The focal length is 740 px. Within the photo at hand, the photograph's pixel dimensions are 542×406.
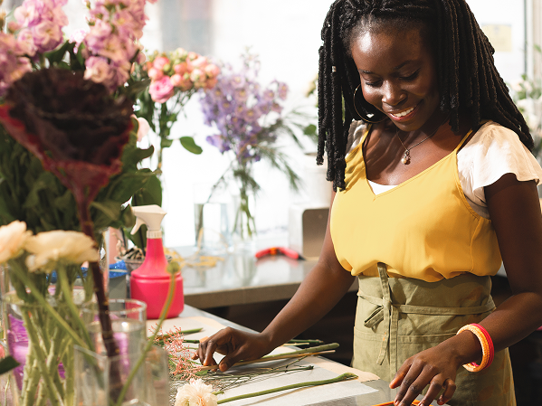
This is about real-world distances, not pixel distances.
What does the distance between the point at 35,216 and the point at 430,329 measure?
2.58 feet

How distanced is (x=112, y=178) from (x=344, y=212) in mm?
740

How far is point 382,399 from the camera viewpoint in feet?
3.43

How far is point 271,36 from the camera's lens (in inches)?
112

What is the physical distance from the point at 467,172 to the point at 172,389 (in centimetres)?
59

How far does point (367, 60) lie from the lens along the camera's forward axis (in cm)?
122

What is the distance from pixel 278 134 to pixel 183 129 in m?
0.36

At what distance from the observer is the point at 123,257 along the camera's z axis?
6.23ft

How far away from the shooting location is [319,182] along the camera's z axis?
2473 millimetres

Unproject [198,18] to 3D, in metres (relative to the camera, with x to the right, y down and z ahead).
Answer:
(-0.27, -0.69, 2.74)

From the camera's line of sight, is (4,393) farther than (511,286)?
No

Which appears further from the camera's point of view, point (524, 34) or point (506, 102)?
point (524, 34)

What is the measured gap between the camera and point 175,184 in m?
2.74

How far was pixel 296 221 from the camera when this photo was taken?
7.89 ft

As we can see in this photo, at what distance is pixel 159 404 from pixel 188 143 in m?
1.43

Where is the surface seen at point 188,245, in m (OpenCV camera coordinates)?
(-0.31, 0.16, 2.75)

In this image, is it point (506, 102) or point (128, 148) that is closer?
point (128, 148)

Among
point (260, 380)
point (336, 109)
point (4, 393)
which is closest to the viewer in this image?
point (4, 393)

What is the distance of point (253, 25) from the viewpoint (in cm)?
283

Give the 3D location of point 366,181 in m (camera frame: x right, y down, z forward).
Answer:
(0.18, -0.04, 1.38)

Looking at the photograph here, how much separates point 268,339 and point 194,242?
5.08 ft

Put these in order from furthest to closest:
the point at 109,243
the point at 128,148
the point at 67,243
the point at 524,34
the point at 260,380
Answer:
the point at 524,34 > the point at 109,243 > the point at 260,380 > the point at 128,148 > the point at 67,243

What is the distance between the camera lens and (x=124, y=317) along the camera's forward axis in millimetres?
661
